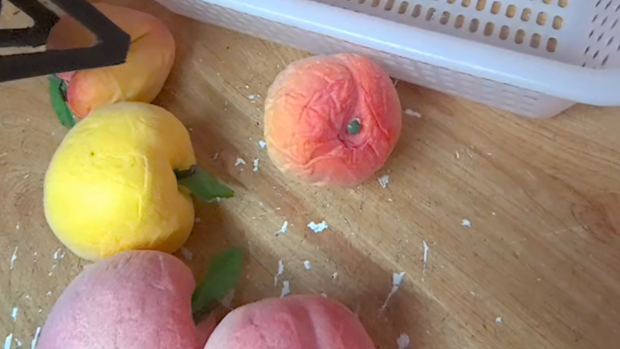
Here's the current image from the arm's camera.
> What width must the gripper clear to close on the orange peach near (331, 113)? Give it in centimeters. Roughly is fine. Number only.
7
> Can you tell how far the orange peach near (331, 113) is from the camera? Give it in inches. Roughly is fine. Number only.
10
